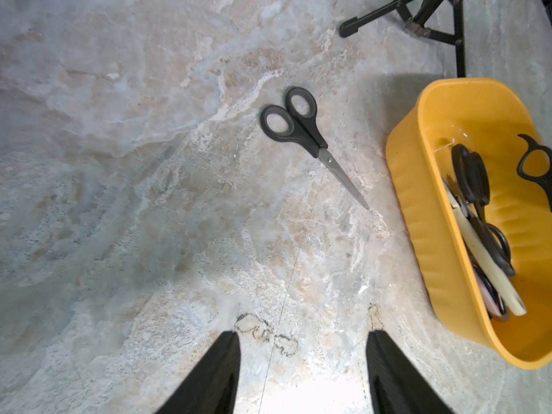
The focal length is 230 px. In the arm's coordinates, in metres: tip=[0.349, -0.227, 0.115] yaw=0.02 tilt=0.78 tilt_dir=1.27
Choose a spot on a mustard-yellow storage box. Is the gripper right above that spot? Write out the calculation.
Mustard-yellow storage box: pixel (417, 214)
Going straight down, the gripper lands at: (265, 309)
Offset right in the picture ≈ 0.139 m
Offset up in the picture ≈ 0.078 m
Picture right, in the arm's axes = (cos(yaw), sin(yaw)) = (cos(0.02), sin(0.02)) = (1.000, 0.020)
Picture up, in the arm's axes = (-sin(yaw), cos(yaw)) = (-0.020, 1.000)
Move = offset right × picture right + offset up × picture up = 0.139 × (1.000, 0.020) + 0.078 × (-0.020, 1.000) = (0.137, 0.081) m
New position = tip + move = (0.349, -0.227) + (0.137, 0.081) = (0.486, -0.146) m
Length of the move = √(0.137² + 0.081²) = 0.159 m
Lined up (within 0.02 m)? 0.159 ≥ 0.02, so no
